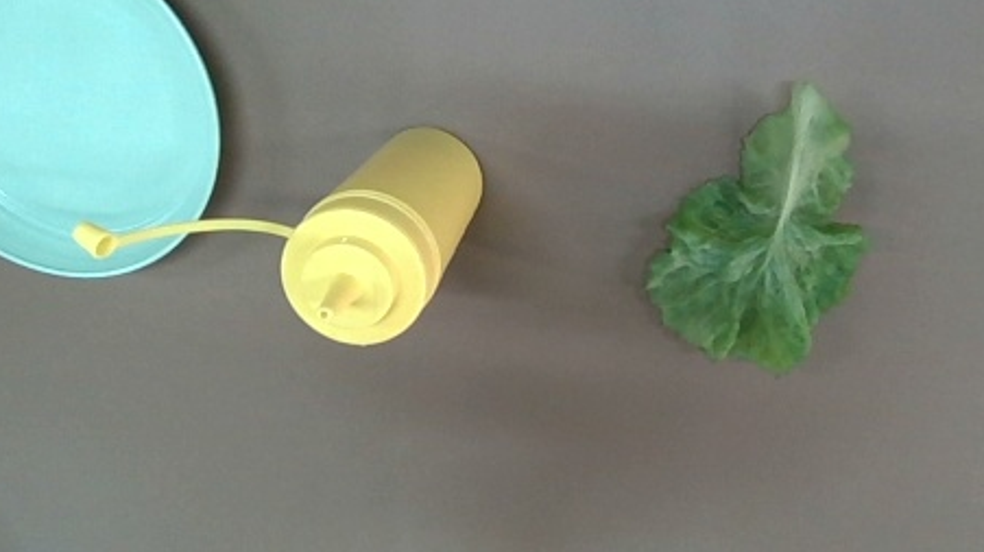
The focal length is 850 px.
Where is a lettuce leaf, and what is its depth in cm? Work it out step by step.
Pixel: (753, 262)
Opposite edges: (701, 347), (843, 122)
Span in the image = √((843 - 701)² + (347 - 122)²) = 266 px
Real span ≈ 15.5 cm
Distance from the camera = focal length × real span / span in the image = 850 × 15.5 / 266 = 49.5 cm
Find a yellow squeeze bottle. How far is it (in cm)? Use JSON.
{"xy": [367, 258], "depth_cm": 33.7}
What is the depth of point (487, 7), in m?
0.46
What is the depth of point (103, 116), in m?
0.49
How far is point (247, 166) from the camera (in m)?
0.50
